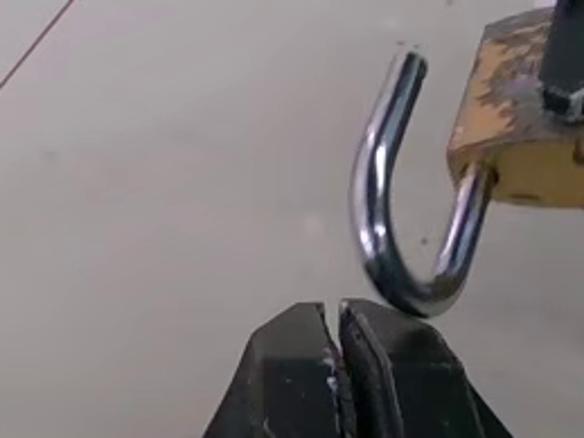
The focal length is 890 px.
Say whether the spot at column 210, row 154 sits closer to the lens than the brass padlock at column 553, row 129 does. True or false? False
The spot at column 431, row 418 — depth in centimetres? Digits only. 6.9
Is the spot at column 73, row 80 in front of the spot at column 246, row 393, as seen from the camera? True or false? False
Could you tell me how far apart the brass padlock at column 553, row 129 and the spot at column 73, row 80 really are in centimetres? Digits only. 17.8
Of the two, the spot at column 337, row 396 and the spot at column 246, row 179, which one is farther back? spot at column 246, row 179
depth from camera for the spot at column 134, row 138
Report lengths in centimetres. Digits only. 23.3
